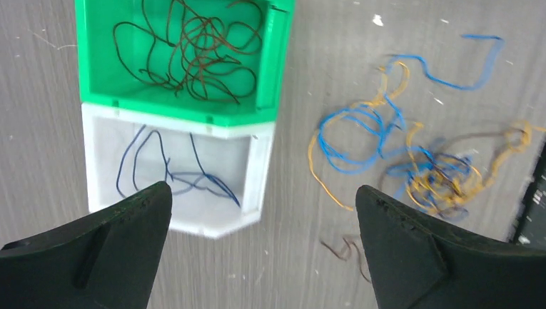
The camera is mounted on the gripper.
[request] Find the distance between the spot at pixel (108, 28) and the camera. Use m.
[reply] About 0.285 meters.
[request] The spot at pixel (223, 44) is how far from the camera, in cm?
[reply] 32.0 centimeters from the camera.
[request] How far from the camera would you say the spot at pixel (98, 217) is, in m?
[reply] 0.098 meters or so.
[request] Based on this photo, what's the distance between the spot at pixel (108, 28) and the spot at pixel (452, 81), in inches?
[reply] That's roughly 13.6 inches.
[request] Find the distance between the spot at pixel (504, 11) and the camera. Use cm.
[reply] The camera is 29.1 centimeters from the spot at pixel (504, 11).
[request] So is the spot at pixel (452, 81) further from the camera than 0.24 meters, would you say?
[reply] Yes
